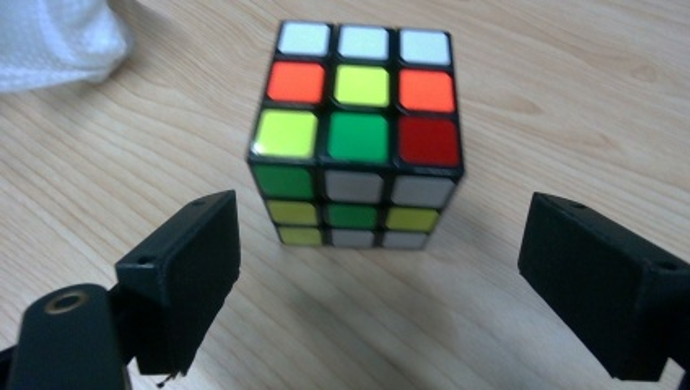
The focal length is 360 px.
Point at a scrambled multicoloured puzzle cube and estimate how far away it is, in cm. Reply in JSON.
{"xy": [358, 135], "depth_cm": 9.2}
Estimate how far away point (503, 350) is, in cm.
11.9
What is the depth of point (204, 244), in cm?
7.5
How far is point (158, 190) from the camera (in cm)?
14.6
